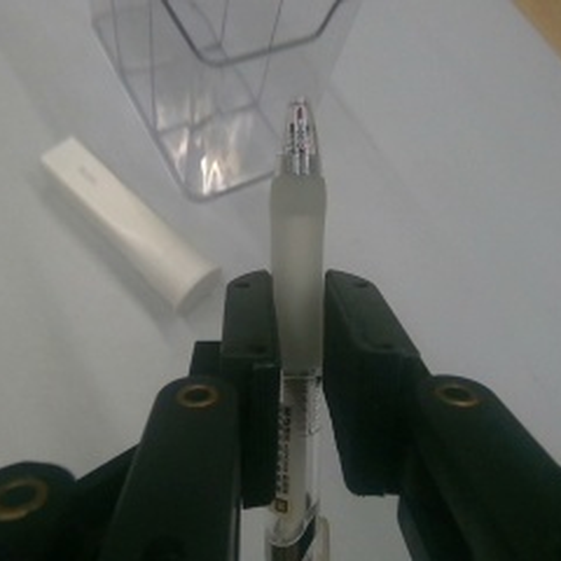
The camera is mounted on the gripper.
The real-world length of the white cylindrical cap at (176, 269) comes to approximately 9 centimeters.
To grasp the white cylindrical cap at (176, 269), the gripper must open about 2 centimeters.
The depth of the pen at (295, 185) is 9 centimeters.
